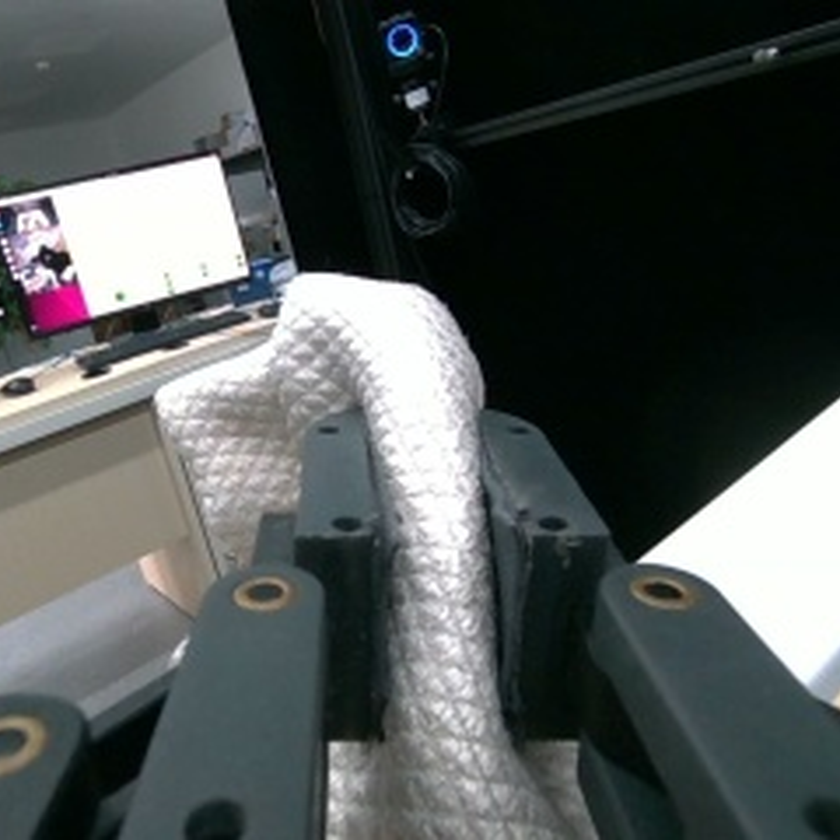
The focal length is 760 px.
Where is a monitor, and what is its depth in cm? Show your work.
Pixel: (117, 239)
Opposite edges: (11, 269), (231, 209)
Size in the image = sqrt((231 - 11)**2 + (269 - 209)**2) = 228 px
Physical size ~ 57.3 cm
Distance = focal length * physical size / size in the image = 760 * 57.3 / 228 = 191.0 cm
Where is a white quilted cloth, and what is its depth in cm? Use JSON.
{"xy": [414, 782], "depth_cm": 8.0}
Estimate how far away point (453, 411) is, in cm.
10.2
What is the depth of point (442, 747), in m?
0.080
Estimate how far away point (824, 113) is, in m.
0.963
